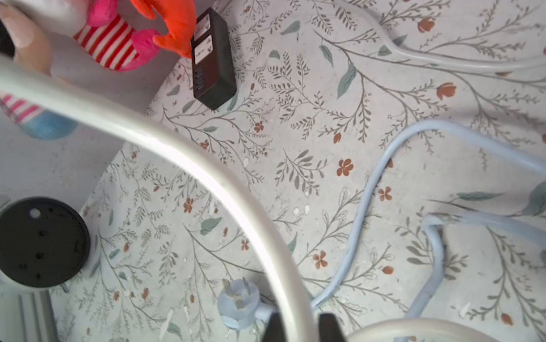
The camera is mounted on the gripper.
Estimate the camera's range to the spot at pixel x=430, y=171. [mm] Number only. 226
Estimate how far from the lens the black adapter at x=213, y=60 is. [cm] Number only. 41.2
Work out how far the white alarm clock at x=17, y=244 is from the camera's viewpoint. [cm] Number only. 41.1
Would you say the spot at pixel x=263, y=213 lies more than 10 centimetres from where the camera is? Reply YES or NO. NO
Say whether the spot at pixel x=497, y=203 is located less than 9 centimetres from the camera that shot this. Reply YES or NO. NO
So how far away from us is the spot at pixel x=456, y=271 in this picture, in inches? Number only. 7.7
